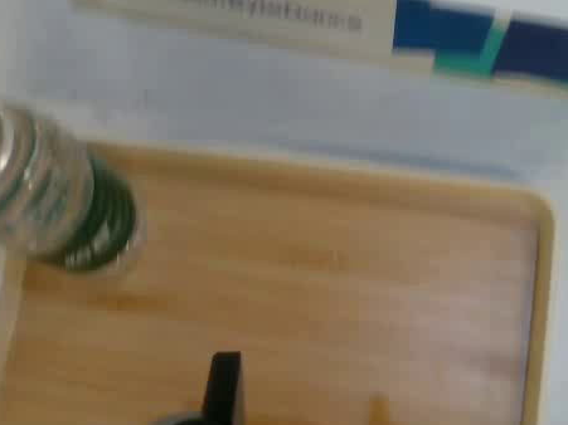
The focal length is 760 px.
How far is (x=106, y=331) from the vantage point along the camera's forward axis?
43.4 cm

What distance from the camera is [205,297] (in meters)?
0.432

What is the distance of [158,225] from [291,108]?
0.104 m

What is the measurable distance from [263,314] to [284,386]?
4.1 centimetres

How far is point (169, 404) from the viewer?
0.422 meters

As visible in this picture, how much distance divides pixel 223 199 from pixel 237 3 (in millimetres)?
109

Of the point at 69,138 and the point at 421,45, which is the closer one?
the point at 69,138

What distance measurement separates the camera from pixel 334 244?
0.430 meters

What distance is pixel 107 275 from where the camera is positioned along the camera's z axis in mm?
432

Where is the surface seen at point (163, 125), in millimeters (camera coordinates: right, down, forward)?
(-72, -53, 458)

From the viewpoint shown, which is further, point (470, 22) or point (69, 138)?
point (470, 22)

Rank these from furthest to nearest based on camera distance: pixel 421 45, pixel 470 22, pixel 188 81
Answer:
1. pixel 188 81
2. pixel 421 45
3. pixel 470 22

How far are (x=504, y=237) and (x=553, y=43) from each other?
104 mm

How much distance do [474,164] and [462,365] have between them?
0.112 metres

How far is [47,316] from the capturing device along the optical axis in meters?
0.440

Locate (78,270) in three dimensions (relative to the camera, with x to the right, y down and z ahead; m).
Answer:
(-0.111, 0.032, 0.409)

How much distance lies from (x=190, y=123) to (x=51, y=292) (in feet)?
0.423

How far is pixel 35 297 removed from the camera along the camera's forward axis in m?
0.443

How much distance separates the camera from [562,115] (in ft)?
1.412

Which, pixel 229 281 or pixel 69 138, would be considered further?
pixel 229 281

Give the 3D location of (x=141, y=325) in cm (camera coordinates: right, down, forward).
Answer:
(-8.1, 6.5, 43.3)

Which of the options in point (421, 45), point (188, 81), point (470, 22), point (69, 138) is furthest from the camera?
point (188, 81)

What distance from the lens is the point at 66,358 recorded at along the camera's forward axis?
0.434 metres
